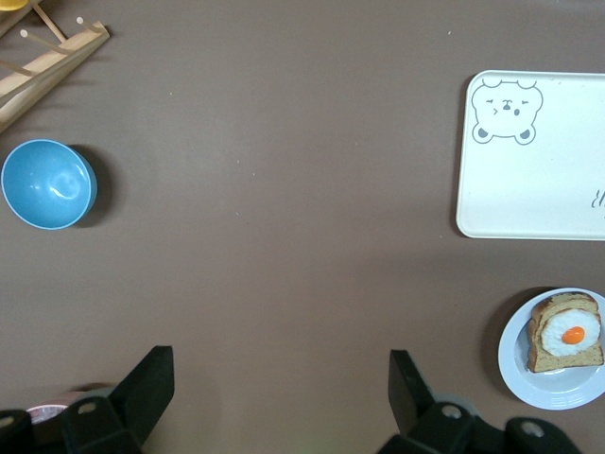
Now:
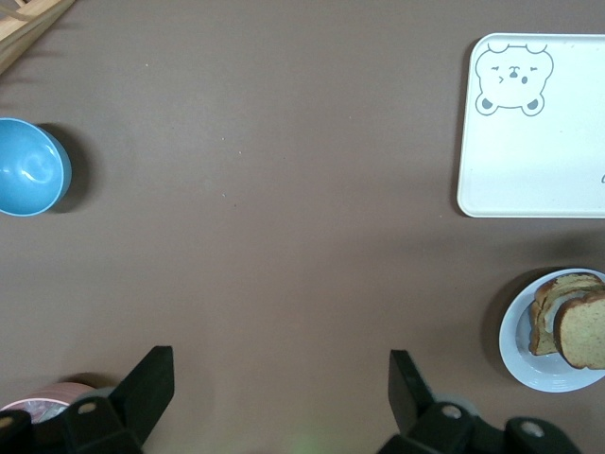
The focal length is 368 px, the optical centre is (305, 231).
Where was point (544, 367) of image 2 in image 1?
[543, 384]
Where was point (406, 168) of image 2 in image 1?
[408, 191]
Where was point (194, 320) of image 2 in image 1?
[204, 332]
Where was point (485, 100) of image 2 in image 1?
[481, 130]
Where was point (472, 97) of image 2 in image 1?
[469, 127]
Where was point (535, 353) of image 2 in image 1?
[533, 370]
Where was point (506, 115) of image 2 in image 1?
[500, 144]
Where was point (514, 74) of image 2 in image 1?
[507, 106]
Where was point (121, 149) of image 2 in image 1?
[143, 169]
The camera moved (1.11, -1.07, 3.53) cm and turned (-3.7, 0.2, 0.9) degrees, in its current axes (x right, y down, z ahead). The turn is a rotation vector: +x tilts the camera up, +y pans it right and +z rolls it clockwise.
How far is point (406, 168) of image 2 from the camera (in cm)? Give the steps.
In image 1: (408, 191)
Lens distortion: small
Without the rotation = (408, 191) rotated by (3.7, -0.2, -0.9) degrees = (407, 165)
Parallax in y = 165 − 168 = -3 px, too small to triangulate
Estimated depth ≈ 56.8 cm
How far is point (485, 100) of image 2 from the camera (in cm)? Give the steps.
In image 1: (481, 130)
Lens distortion: small
Without the rotation = (481, 130) rotated by (3.7, -0.2, -0.9) degrees = (481, 101)
Parallax in x = 481 − 485 = -4 px, too small to triangulate
Estimated depth ≈ 54.5 cm
